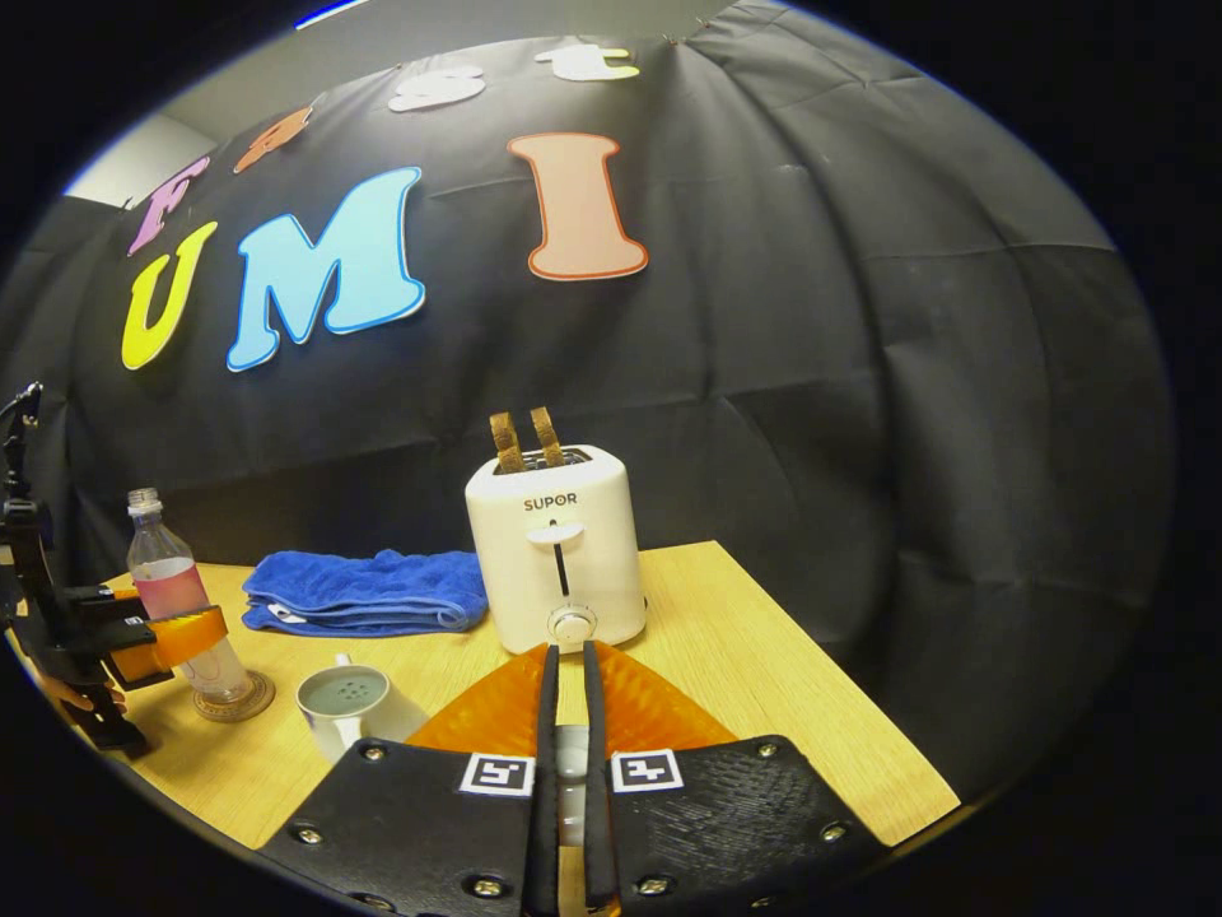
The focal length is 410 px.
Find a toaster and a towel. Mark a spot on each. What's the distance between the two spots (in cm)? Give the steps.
Toaster: at (549, 494), depth ~ 27.4 cm
Towel: at (396, 594), depth ~ 37.5 cm
Offset across the image ~ 20.6 cm
Depth offset = 37.5 - 27.4 = 10.1 cm
Total distance = sqrt(offset across the image**2 + depth offset**2) = sqrt(20.6**2 + 10.1**2) = 22.9 cm
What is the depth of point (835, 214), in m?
0.334
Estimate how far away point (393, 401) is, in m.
0.486
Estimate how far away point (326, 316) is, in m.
0.454
